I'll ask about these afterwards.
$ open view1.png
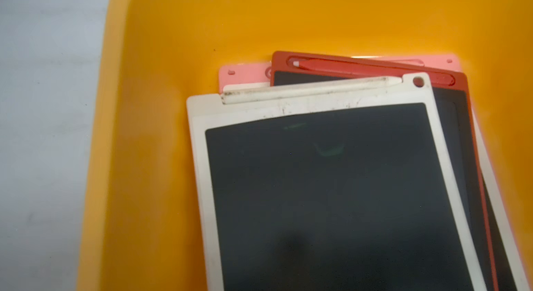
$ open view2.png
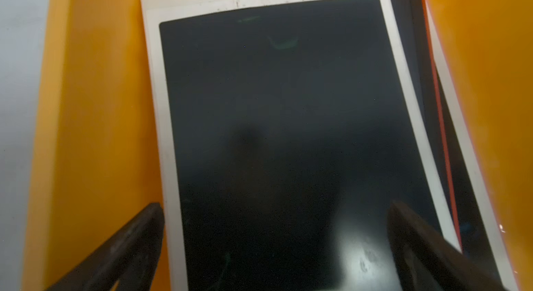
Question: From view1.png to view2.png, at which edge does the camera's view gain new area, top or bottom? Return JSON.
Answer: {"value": "bottom"}

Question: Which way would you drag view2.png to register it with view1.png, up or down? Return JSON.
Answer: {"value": "down"}

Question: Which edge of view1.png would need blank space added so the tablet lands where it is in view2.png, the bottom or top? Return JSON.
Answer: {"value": "bottom"}

